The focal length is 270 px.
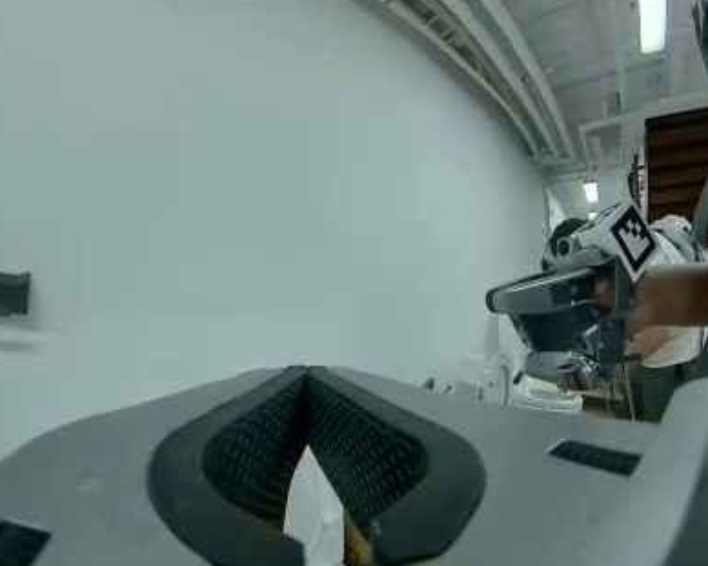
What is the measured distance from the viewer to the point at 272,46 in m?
0.665

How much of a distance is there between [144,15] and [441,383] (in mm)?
1769

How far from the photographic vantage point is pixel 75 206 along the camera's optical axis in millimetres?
386

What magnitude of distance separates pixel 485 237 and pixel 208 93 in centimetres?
173.9

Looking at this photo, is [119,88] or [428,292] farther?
[428,292]

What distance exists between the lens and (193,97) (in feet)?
1.735

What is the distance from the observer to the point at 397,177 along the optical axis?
110.0 centimetres

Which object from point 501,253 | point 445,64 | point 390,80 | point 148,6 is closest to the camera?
point 148,6

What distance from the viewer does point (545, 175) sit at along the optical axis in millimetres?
3544

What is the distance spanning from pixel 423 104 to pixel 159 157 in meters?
1.303

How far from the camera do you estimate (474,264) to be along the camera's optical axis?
163.0 centimetres

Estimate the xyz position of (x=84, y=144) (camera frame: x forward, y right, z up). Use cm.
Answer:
(37.3, -58.5, 28.7)

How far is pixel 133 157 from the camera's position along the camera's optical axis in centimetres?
45.7

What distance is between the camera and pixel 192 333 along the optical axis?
1.968 ft

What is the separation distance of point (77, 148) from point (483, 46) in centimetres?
200.7

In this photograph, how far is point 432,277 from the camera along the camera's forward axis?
1.289 meters

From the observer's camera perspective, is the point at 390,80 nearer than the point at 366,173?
No

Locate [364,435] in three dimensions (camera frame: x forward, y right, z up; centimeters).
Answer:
(7.8, 0.4, -4.4)

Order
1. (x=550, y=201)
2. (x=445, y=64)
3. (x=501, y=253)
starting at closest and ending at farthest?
(x=445, y=64)
(x=501, y=253)
(x=550, y=201)

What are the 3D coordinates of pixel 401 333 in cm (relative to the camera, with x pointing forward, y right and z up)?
(114.1, 19.2, -20.7)

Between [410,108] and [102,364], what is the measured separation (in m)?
1.529

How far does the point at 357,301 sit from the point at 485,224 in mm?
1241

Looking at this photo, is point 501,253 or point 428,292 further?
point 501,253
